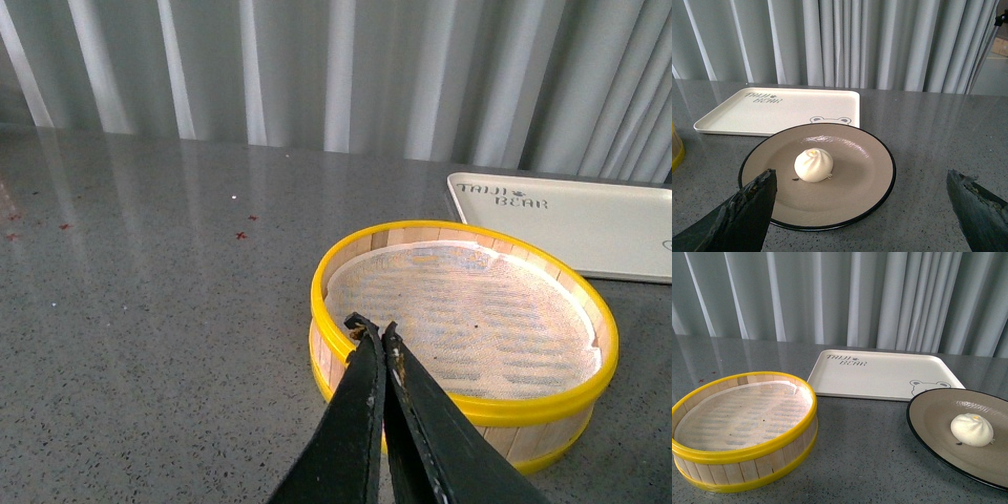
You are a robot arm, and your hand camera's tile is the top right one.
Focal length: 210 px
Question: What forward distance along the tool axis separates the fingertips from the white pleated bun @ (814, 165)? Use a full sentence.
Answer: Projected onto the approach axis, the distance from the fingertips to the white pleated bun @ (814, 165) comes to 0.155 m.

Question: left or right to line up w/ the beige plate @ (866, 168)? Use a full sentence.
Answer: With the gripper as reference, the beige plate @ (866, 168) sits to the right.

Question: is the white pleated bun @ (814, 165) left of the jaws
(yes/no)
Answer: Yes.

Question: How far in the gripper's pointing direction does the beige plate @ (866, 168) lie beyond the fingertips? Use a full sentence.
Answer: The remaining forward travel before the fingers are even with the beige plate @ (866, 168) is 0.176 m.

